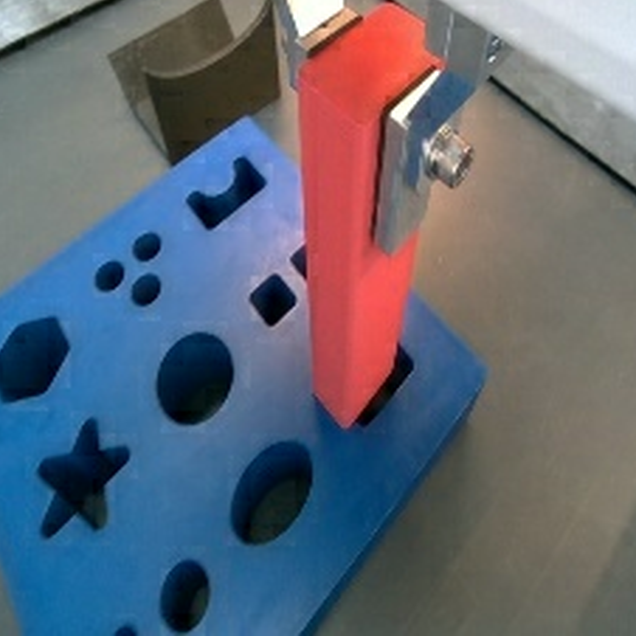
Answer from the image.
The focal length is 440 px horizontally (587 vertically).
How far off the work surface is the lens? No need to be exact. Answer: Approx. 11 inches
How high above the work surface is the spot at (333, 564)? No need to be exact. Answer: Approx. 2 inches
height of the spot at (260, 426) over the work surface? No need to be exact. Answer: Approx. 2 inches
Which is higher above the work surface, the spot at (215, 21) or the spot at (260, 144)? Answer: The spot at (260, 144)
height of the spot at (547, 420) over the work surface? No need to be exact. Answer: Approx. 0 inches
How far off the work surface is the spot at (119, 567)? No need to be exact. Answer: Approx. 2 inches
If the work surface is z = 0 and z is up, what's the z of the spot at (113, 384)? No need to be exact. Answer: Approx. 2 inches
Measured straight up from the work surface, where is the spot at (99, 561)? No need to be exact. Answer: Approx. 2 inches
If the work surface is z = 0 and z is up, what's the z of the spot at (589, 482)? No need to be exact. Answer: Approx. 0 inches
